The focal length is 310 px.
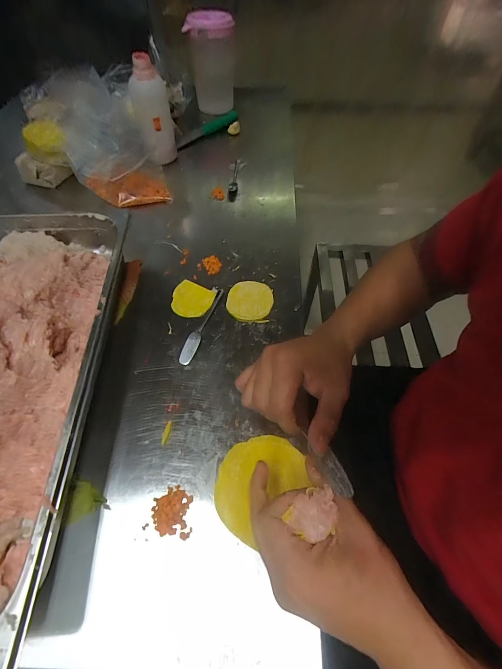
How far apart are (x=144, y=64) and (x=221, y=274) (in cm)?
38.3

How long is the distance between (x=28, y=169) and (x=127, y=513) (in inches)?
26.05

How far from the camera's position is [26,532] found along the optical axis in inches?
11.87

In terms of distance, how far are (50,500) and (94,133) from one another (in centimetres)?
55.4

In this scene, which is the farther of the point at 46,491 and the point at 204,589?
the point at 204,589

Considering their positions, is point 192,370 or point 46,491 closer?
point 46,491

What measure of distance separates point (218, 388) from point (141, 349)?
128 mm

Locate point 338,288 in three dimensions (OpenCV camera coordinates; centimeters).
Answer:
(27.3, -14.3, 94.7)

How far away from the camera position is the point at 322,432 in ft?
0.784

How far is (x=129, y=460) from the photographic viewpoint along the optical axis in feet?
1.140

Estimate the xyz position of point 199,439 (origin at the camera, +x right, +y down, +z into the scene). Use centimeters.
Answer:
(-6.2, 12.5, 36.3)

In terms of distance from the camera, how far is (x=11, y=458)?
326 mm

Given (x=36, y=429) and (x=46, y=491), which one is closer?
(x=46, y=491)

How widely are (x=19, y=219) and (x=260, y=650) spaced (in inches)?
24.54

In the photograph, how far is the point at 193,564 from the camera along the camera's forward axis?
0.981 feet

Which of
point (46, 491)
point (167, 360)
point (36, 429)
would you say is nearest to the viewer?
point (46, 491)

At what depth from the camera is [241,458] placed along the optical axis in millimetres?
349

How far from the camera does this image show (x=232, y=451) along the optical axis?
0.353 m

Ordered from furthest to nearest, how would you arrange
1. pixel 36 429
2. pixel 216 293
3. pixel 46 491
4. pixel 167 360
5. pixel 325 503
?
pixel 216 293
pixel 167 360
pixel 36 429
pixel 46 491
pixel 325 503

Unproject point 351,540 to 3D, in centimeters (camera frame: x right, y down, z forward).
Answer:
(6.9, 14.2, 21.0)

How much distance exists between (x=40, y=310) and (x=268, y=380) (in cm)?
30.3

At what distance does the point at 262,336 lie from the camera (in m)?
0.446

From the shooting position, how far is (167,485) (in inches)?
13.10
